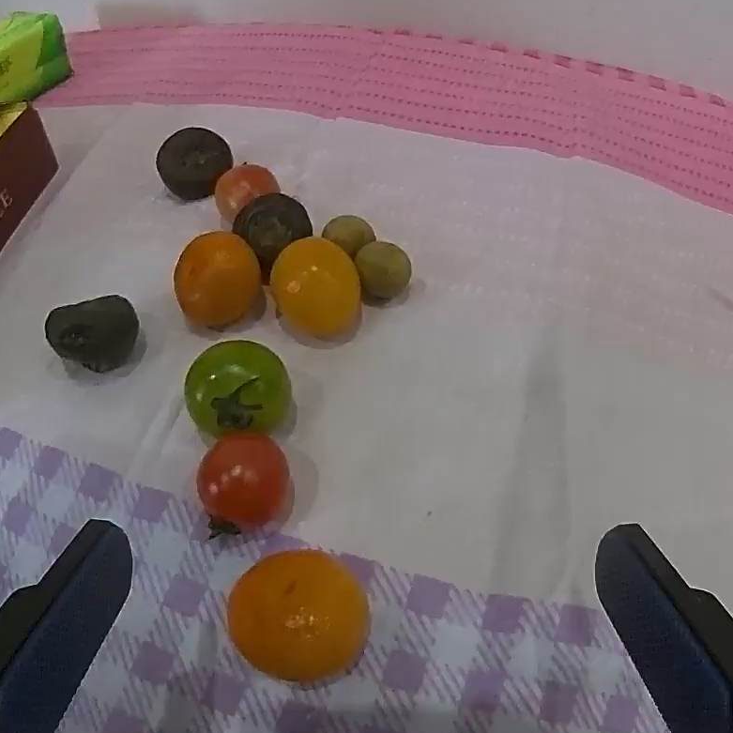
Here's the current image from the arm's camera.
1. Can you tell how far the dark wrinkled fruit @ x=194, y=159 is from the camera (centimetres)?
28.4 cm
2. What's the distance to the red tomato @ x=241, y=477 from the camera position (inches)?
6.9 in
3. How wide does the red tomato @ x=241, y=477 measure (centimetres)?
2.9 cm
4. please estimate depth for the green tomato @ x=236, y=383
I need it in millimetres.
190 mm
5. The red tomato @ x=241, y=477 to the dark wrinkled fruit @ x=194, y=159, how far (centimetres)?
18.6 cm
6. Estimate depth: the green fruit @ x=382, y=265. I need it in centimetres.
23.5 cm
